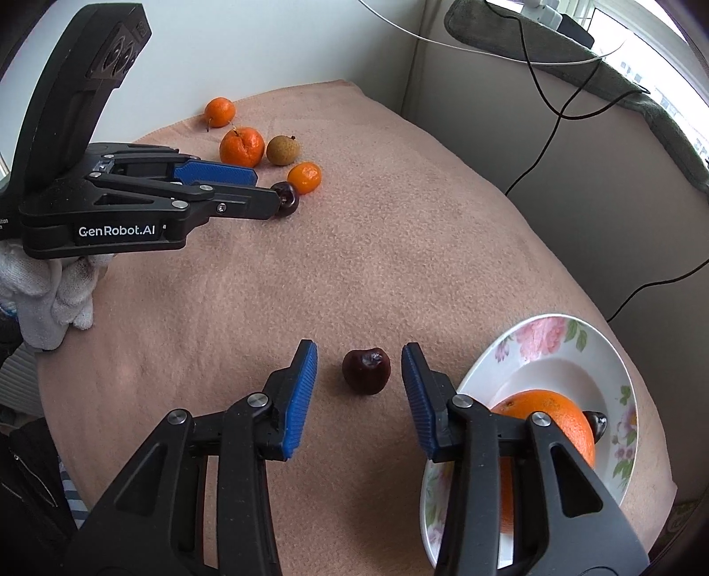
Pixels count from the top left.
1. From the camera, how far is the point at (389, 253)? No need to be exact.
approx. 0.18 m
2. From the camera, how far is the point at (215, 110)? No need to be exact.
approx. 0.23 m
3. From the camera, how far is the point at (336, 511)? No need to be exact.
approx. 0.10 m
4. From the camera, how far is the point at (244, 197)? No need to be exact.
approx. 0.14 m
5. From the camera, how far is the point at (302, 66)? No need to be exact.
approx. 0.28 m
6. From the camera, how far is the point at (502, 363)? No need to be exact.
approx. 0.12 m
